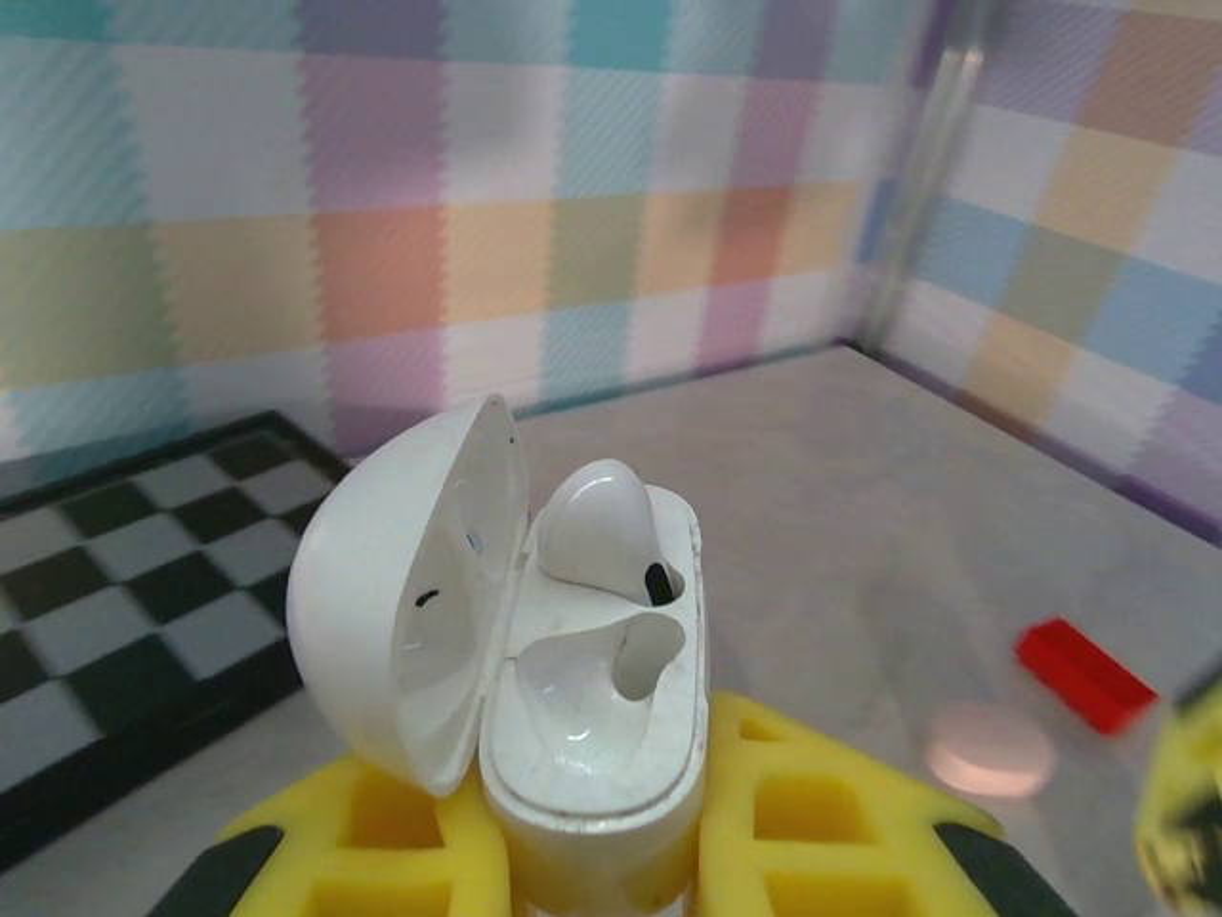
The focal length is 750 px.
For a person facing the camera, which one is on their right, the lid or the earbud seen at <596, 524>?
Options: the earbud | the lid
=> the lid
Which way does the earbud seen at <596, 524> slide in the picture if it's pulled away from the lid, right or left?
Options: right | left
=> right
